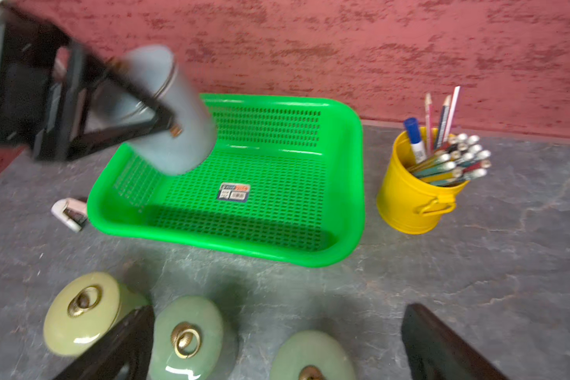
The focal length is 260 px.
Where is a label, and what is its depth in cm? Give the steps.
Pixel: (232, 192)
Edges: (218, 191), (248, 193)
Apparent span = sqrt((248 - 218)^2 + (193 - 191)^2) = 30 px
Physical span ≈ 5.4 cm
Distance from the camera = focal length * physical span / apparent span = 260 * 5.4 / 30 = 46.8 cm
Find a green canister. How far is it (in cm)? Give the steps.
Pixel: (313, 377)
Edges: (270, 370), (353, 370)
Apparent span = 353 - 270 = 83 px
Physical span ≈ 7.4 cm
Distance from the camera = focal length * physical span / apparent span = 260 * 7.4 / 83 = 23.2 cm
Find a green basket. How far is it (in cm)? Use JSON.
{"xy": [287, 148], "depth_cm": 50.2}
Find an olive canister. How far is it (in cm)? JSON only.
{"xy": [95, 301], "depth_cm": 28.4}
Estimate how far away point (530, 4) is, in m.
0.361
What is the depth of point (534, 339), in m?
0.305
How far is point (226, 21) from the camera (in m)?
0.486
